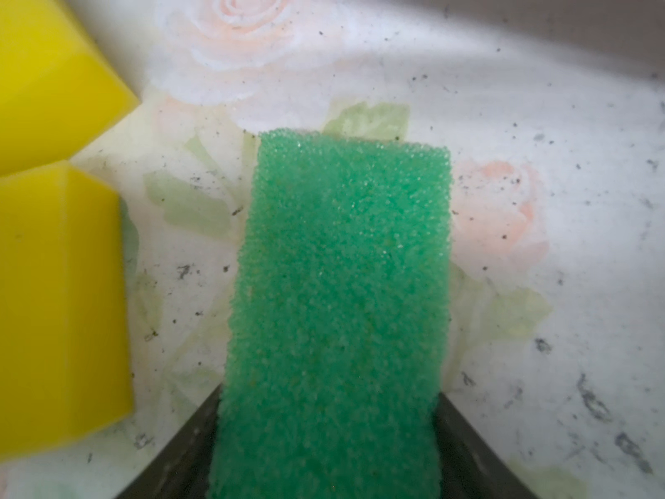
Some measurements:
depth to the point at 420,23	13.2 cm.
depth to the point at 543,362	10.2 cm.
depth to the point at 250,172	12.0 cm.
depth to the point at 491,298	10.7 cm.
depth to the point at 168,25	13.7 cm.
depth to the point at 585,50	12.6 cm.
